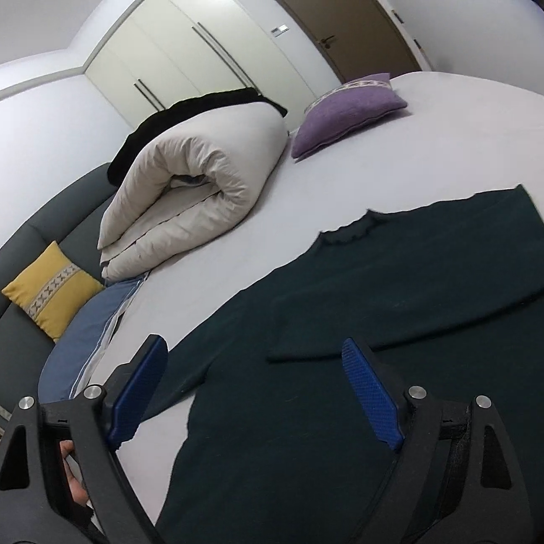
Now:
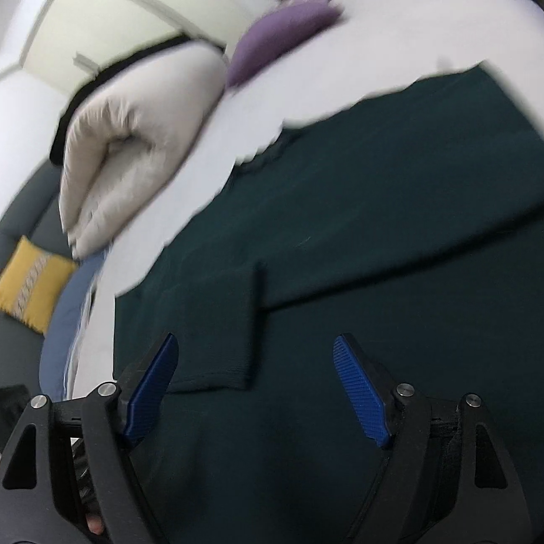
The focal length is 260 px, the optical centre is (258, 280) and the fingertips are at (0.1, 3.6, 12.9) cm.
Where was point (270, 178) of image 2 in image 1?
[357, 252]
